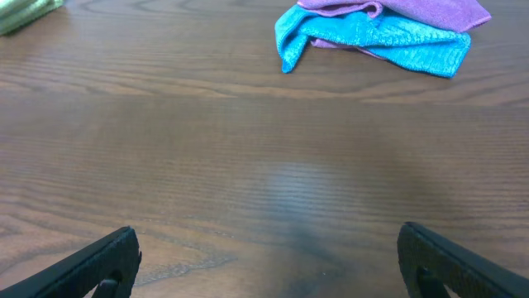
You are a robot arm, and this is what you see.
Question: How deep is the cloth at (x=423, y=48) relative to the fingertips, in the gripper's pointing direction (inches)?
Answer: Approx. 10.7 inches.

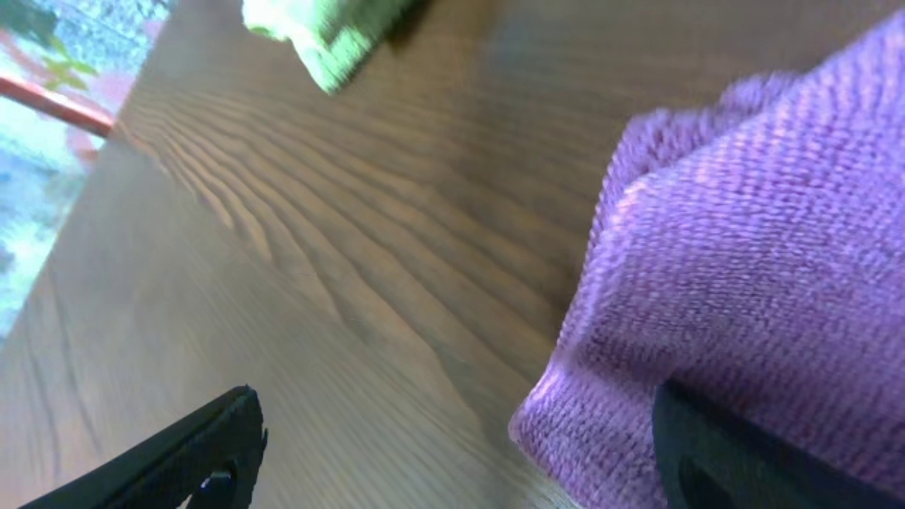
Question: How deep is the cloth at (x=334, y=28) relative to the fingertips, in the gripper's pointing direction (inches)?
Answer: Approx. 6.5 inches.

